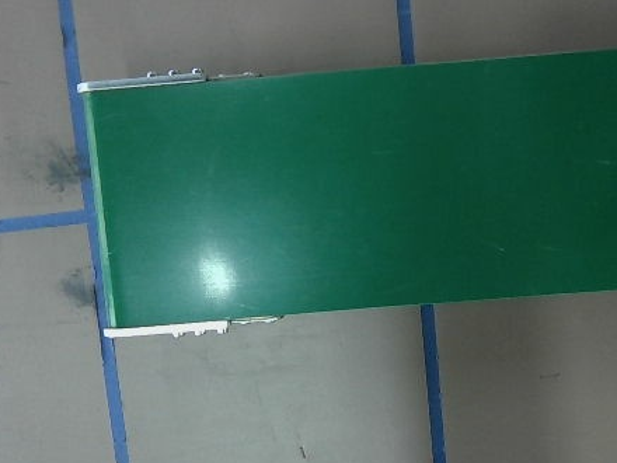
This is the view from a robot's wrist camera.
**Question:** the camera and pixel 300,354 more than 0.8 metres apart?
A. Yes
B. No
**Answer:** B

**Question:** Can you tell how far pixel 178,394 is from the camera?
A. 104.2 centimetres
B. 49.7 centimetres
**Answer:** B

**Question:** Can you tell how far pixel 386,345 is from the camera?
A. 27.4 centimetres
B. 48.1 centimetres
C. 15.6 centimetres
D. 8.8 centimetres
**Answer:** B

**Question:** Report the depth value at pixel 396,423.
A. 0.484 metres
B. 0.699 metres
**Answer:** A

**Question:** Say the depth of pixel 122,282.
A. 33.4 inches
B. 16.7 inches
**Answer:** B

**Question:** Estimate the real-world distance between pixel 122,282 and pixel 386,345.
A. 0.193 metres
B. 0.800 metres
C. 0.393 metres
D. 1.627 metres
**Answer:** A

